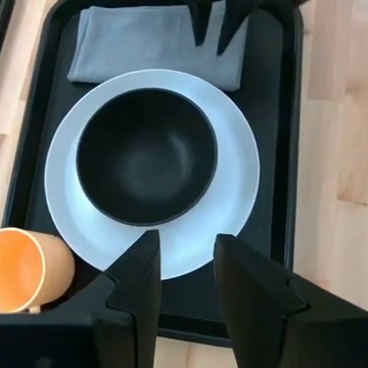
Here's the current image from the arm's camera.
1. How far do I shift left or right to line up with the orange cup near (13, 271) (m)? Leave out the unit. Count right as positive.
-0.177
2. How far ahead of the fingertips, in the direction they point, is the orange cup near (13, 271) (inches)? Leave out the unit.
9.0
